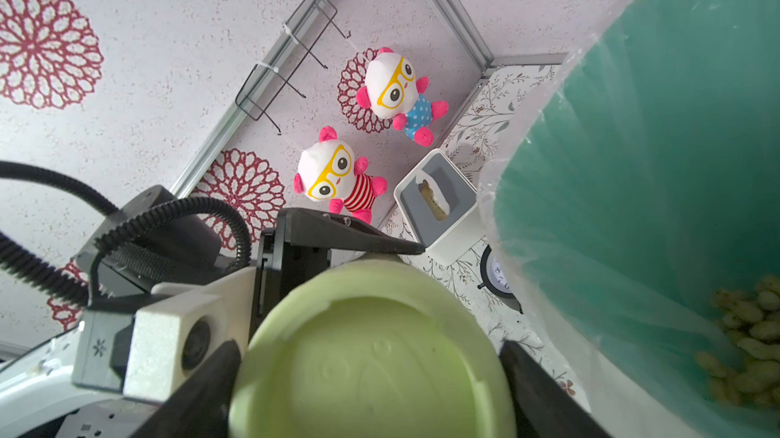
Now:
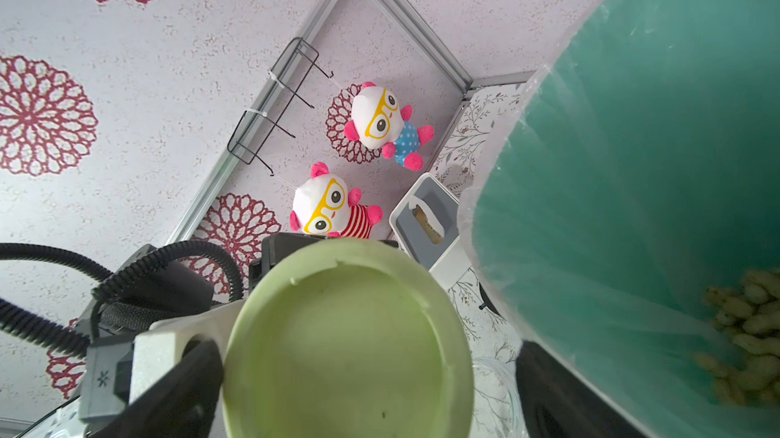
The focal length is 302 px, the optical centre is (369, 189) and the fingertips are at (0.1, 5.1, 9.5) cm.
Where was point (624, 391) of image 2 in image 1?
[651, 377]
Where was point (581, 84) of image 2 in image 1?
[628, 60]
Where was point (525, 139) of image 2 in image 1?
[560, 113]
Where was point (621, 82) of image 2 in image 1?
[671, 62]
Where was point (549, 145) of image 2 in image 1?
[584, 124]
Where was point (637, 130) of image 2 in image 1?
[678, 119]
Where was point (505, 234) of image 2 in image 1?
[527, 212]
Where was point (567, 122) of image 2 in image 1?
[606, 101]
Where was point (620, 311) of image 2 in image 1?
[633, 302]
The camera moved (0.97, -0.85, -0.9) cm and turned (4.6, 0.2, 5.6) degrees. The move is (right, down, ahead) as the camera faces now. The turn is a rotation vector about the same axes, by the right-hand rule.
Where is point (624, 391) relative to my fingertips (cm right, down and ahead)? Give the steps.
Same point in image 1: (651, 377)
Lens distortion: small
Corrected for the turn = (651, 377) rotated by (-4.6, -0.2, -5.6) degrees = (683, 381)
Shift in x = 683 - 624 = 59 px
Pixels from centre = 683 - 369 = 314 px
Depth = (focal length * move right - pixels from centre * move ahead) / shift = (302 * 0.97 - 314 * (-0.9)) / 59 = (292.94 - (-282.6)) / 59 = 575.54 / 59 = 9.8 cm
Right of the camera: about 8.2 cm
Down from the camera: about 6.1 cm
From the fingertips = (right, down, depth) - fingertips = (8.2, 6.1, 9.8) - (0.1, 5.1, 9.5) = (8.1, 1.0, 0.3) cm
Between the fingers? no
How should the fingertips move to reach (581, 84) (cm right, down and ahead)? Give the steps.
Same point in image 1: (628, 60)
Lens distortion: small, but non-square pixels can throw off triangulation
Depth by eye: about 19.2 cm
Right of the camera: about 13.5 cm
Down from the camera: about -6.2 cm
From the fingertips = (right, down, depth) - fingertips = (13.5, -6.2, 19.2) - (0.1, 5.1, 9.5) = (13.4, -11.3, 9.7) cm
Between the fingers? no
